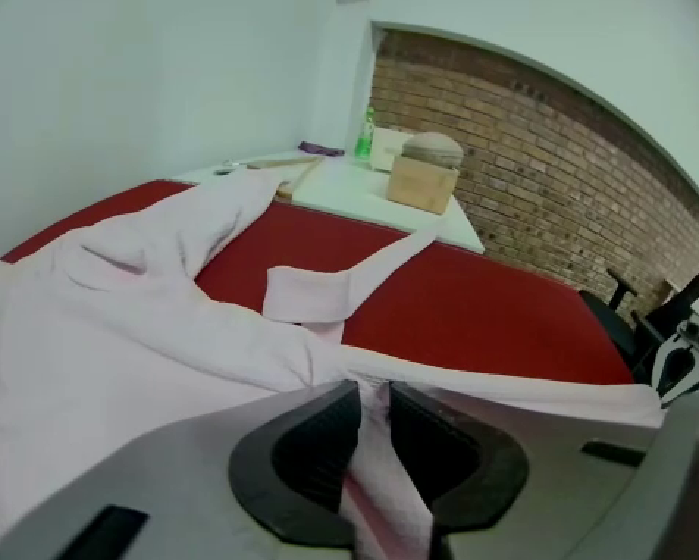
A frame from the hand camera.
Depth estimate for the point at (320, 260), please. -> ~20.6 cm.
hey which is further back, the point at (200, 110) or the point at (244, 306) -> The point at (200, 110).
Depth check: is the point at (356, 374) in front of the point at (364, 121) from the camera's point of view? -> Yep.
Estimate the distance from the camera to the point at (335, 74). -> ~74.8 cm.
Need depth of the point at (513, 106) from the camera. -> ~74.2 cm.
